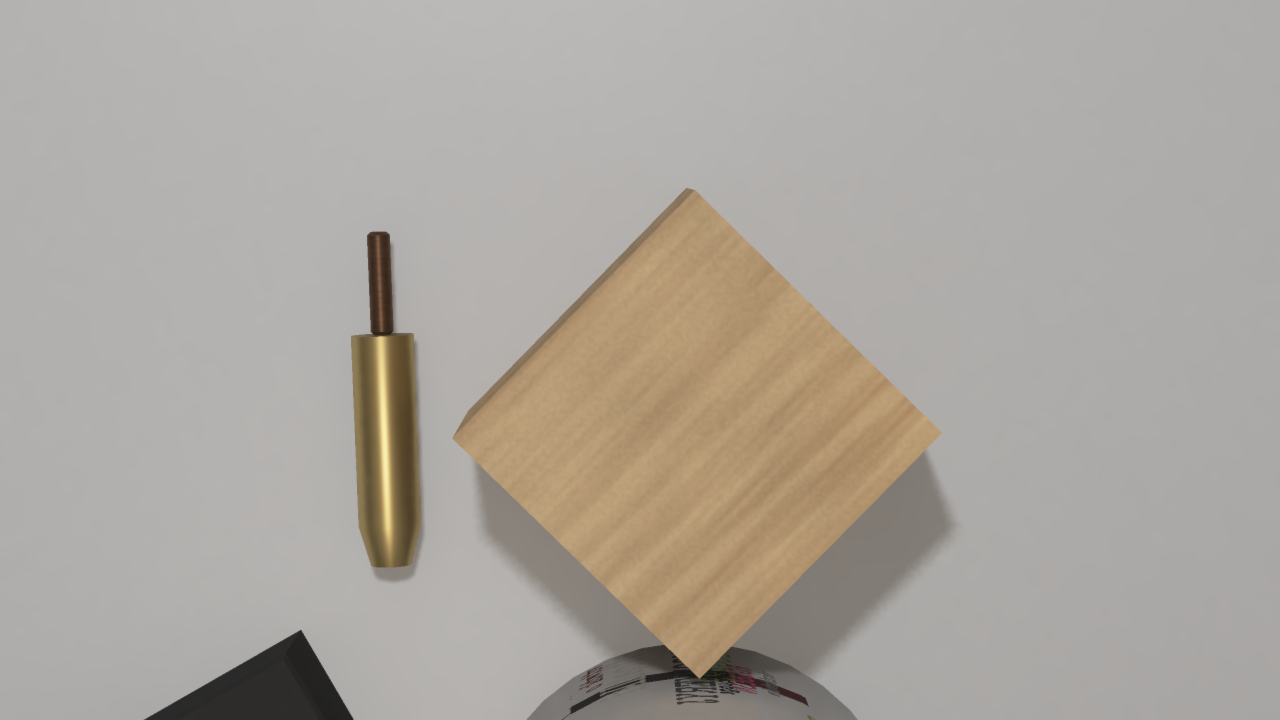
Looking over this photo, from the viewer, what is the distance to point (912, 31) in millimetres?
535

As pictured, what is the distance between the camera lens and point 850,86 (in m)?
0.54

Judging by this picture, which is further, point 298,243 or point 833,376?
point 298,243

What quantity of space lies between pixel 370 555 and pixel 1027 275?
4.93 inches

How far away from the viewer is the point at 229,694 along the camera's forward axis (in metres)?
0.51

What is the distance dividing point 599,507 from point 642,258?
40 millimetres

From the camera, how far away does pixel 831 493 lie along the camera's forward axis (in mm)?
484

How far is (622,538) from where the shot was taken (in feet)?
1.59

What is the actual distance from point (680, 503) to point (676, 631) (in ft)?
0.07

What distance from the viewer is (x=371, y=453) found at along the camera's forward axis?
52.8 centimetres

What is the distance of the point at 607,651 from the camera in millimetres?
541

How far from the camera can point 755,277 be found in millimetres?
482

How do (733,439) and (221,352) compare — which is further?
(221,352)

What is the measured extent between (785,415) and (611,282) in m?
0.04

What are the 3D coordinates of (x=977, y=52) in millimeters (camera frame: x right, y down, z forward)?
(59, -54, 535)

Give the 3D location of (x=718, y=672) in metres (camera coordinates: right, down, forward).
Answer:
(0.013, 0.052, 0.504)

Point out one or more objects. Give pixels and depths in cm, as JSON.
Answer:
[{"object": "plug", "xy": [385, 423], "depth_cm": 52.7}]
